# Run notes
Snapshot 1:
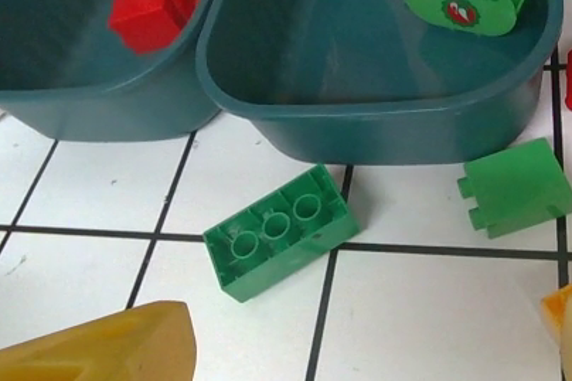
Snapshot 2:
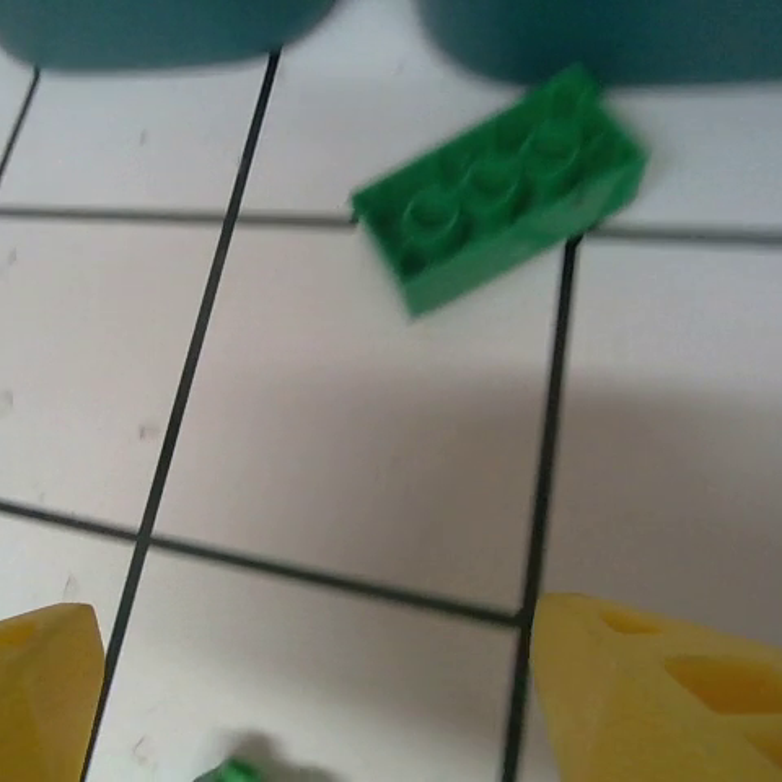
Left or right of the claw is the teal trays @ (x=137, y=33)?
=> Left
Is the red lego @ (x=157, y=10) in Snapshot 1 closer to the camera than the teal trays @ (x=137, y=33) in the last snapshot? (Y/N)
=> N
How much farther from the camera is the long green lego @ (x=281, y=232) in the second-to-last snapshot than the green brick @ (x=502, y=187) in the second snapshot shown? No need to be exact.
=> 4 inches
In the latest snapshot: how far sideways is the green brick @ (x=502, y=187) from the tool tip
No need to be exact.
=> Right by 2 inches
